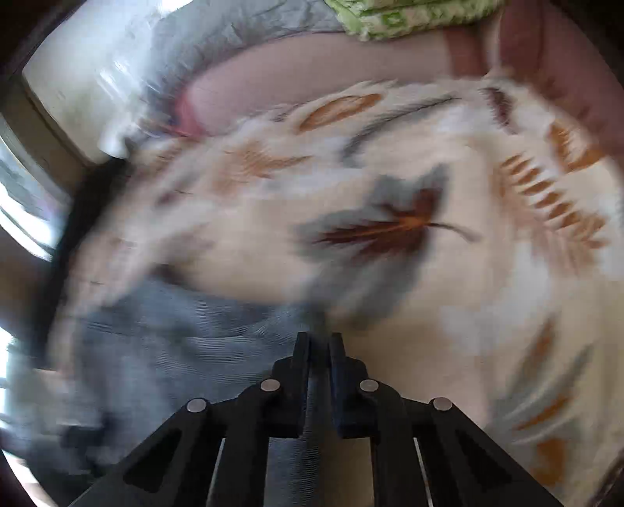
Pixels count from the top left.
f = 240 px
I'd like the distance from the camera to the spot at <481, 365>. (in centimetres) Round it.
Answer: 11 centimetres.
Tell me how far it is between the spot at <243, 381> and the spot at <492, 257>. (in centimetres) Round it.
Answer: 19 centimetres.
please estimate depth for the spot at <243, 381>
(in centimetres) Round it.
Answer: 14 centimetres.
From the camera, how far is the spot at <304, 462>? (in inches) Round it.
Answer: 4 inches.
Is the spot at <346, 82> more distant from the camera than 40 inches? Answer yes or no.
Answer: No.
